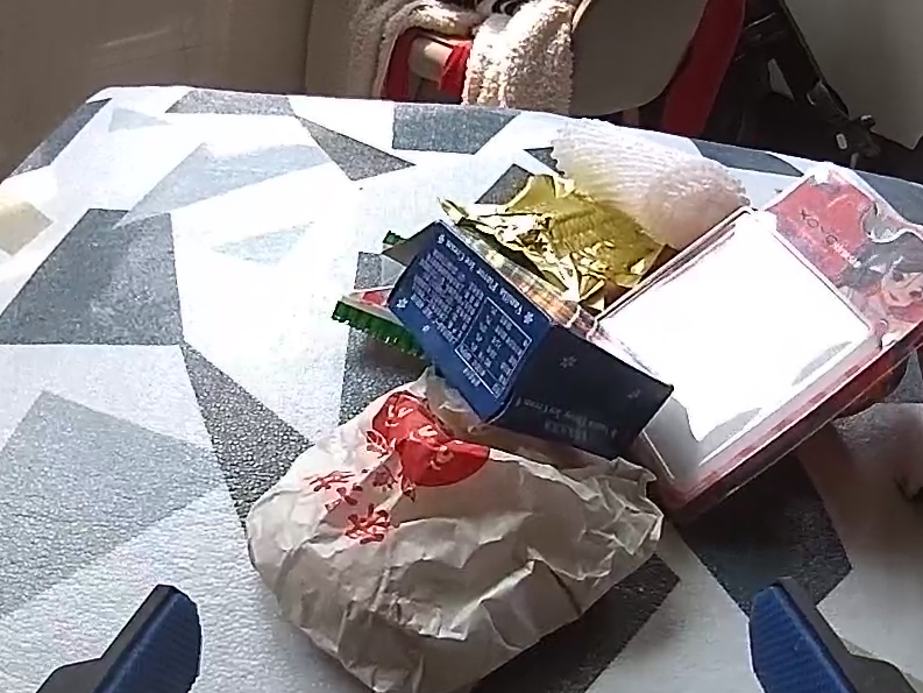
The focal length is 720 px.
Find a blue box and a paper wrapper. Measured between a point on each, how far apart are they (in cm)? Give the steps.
Blue box: at (523, 370), depth ~ 22.4 cm
Paper wrapper: at (419, 549), depth ~ 20.7 cm
Gap in the image plane ~ 6.1 cm
Depth gap = 22.4 - 20.7 = 1.7 cm
Distance = sqrt(gap in the image plane**2 + depth gap**2) = sqrt(6.1**2 + 1.7**2) = 6.3 cm
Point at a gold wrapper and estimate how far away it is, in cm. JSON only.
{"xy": [581, 244], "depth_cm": 39.2}
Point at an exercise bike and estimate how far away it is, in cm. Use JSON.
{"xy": [775, 103], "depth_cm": 120.6}
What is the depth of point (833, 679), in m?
0.083
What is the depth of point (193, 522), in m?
0.246
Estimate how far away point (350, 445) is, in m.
0.243
